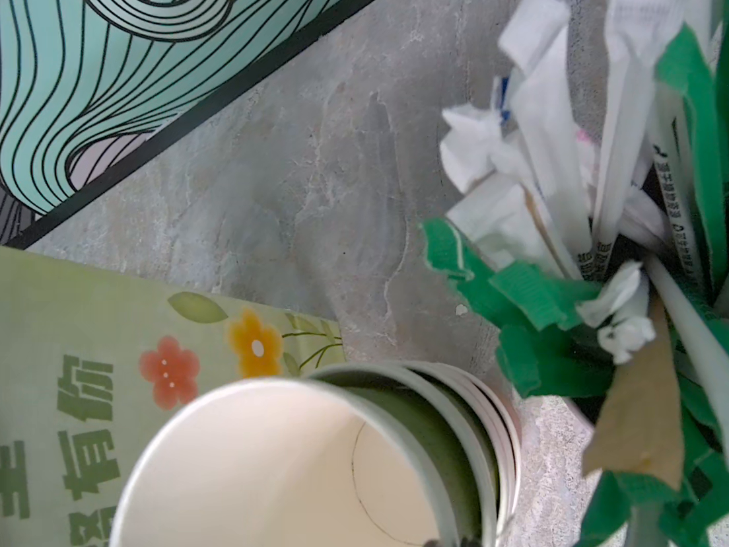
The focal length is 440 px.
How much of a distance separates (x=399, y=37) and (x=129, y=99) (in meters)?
0.261

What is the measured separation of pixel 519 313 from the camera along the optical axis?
9.5 cm

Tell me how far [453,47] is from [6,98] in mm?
373

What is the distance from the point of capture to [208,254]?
1.377 feet

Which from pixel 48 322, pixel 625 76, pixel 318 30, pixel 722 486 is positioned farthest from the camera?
pixel 318 30

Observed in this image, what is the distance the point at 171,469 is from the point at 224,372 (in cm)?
11.6

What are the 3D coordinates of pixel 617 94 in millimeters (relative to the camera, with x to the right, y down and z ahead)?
(57, -37, 94)

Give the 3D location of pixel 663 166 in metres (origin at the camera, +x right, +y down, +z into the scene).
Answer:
(0.089, -0.030, 0.120)

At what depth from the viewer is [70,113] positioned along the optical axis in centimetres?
47.3

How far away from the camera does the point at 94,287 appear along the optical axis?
7.40 inches

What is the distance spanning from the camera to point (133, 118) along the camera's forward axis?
49.0cm

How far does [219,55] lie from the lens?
454 mm

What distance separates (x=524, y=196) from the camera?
0.093 meters

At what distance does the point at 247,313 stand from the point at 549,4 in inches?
8.38

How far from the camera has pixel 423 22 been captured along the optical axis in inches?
14.23

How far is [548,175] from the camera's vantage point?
98 mm

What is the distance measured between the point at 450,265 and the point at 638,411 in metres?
0.042

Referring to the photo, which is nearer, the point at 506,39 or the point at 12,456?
the point at 506,39

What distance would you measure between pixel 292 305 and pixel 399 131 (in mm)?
152

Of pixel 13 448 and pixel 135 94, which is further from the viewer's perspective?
pixel 135 94

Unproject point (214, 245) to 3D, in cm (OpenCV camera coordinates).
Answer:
(-12.2, -2.0, 41.8)

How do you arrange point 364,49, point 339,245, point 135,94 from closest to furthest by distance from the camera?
1. point 339,245
2. point 364,49
3. point 135,94

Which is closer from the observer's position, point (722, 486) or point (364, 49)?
point (722, 486)
